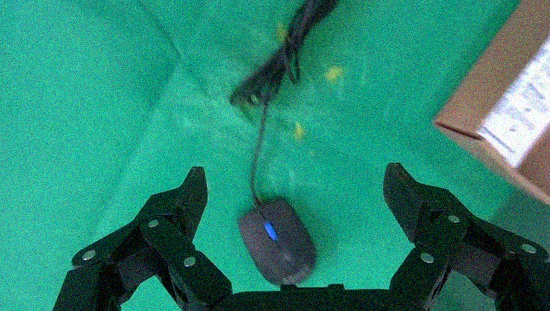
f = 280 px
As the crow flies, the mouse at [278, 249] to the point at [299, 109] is 135 mm.
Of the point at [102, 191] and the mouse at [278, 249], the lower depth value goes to the point at [102, 191].
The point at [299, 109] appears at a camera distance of 247 mm.
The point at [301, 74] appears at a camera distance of 235 mm.
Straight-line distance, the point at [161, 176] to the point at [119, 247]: 153 mm.
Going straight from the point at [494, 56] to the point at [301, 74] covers 187 mm.
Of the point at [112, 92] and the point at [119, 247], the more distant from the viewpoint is the point at [112, 92].
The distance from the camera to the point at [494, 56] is 262 mm.
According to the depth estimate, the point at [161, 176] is 236 mm from the camera.
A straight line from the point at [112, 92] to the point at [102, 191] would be 82 mm long.
